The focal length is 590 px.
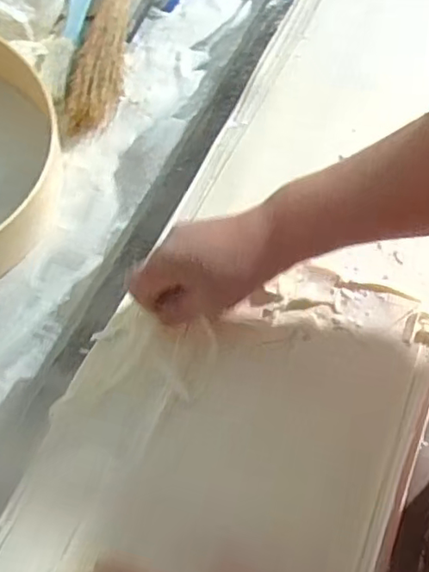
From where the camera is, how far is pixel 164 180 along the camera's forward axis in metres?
0.629

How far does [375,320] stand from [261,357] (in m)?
0.091

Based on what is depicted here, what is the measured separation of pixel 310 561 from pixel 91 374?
202 millimetres

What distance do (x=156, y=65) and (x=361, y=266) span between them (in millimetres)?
423

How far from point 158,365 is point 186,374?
0.022 m

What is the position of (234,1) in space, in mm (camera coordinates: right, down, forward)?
(28, -382, 788)

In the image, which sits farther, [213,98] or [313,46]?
[213,98]

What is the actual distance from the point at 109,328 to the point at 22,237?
22.3 cm

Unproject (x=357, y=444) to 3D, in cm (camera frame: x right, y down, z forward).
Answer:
(10.0, 11.0, 40.7)

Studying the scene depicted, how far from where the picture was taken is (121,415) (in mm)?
428

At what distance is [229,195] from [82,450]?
245 mm

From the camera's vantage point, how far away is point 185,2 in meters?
0.786

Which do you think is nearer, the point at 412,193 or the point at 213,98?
the point at 412,193

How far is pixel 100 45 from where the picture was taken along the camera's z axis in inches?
27.23

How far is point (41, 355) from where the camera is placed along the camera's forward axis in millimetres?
570

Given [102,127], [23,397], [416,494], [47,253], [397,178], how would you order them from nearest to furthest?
[397,178] < [416,494] < [23,397] < [47,253] < [102,127]

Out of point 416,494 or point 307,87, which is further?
point 307,87

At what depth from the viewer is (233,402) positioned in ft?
1.378

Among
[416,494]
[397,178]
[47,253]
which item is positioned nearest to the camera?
[397,178]

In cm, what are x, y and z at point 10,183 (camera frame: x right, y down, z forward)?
(-22.6, -11.4, 66.8)

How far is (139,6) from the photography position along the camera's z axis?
2.521 feet

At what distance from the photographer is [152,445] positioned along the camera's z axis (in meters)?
0.413

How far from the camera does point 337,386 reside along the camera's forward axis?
0.426 meters
